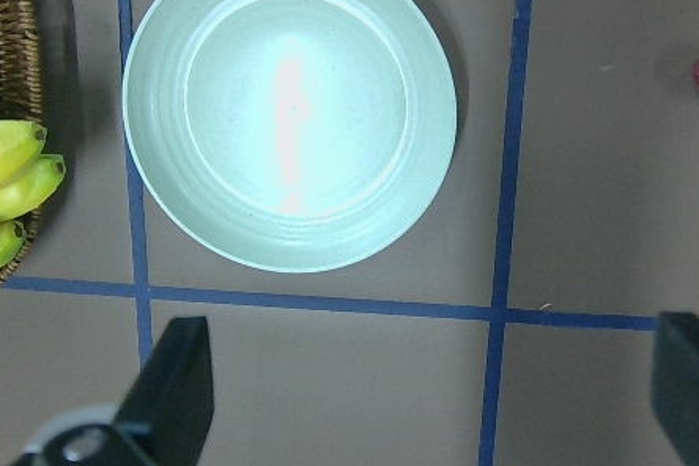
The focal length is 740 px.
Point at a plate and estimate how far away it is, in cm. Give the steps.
Pixel: (290, 96)
Endpoints: (123, 106), (455, 106)
Span in pixels = 455 - 123 = 332 px
Physical span: about 19.6 cm
Depth = focal length * physical span / span in pixels = 740 * 19.6 / 332 = 43.7 cm
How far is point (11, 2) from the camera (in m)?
0.43
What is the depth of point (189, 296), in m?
0.49
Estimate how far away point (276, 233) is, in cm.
46.2
